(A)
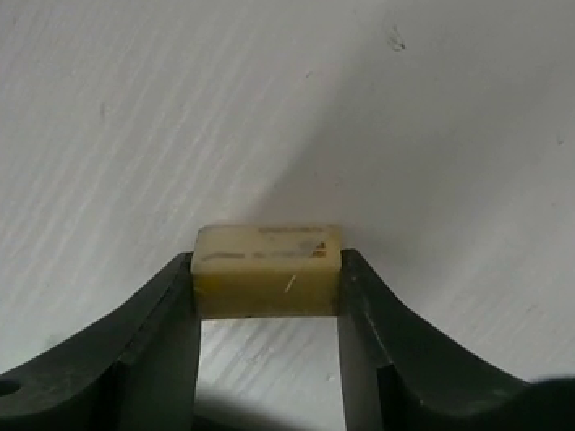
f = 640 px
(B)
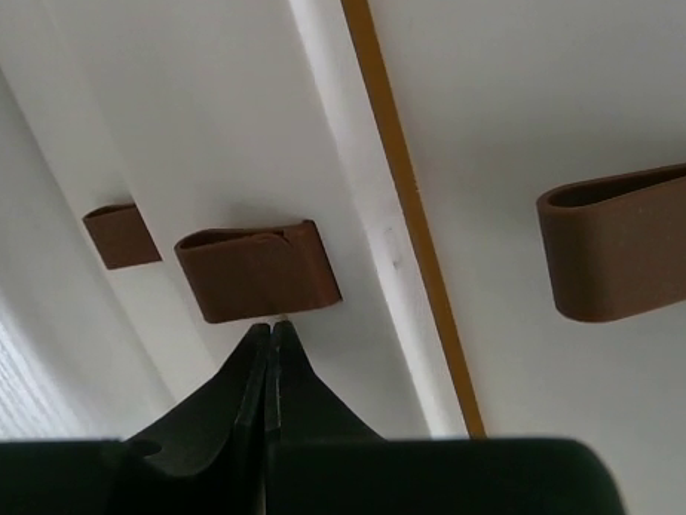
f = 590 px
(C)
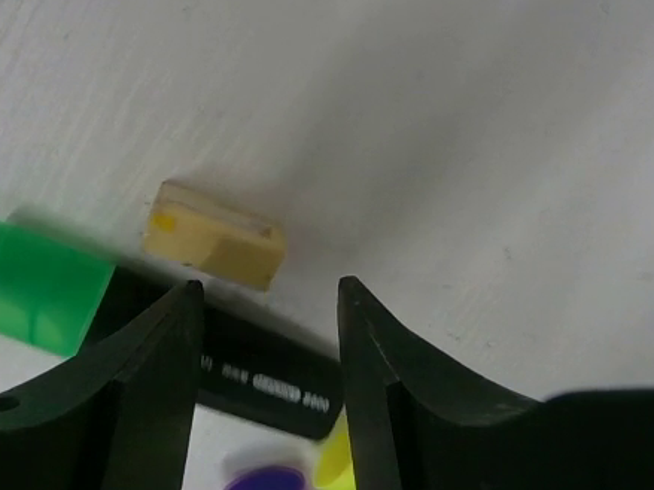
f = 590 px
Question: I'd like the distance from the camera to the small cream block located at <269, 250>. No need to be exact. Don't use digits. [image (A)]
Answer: fourteen centimetres

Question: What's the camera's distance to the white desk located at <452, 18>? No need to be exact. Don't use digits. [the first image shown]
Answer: thirteen centimetres

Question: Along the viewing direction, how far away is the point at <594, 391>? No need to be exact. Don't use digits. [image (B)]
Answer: thirteen centimetres

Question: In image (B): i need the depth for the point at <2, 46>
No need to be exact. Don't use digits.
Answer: nineteen centimetres

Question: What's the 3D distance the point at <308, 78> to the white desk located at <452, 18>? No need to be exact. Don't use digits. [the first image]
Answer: three centimetres

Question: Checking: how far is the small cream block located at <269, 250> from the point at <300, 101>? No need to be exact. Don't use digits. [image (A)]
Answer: three centimetres

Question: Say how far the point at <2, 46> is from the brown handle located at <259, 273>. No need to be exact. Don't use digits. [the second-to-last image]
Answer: fourteen centimetres

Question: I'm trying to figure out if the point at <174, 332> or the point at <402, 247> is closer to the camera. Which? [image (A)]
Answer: the point at <174, 332>

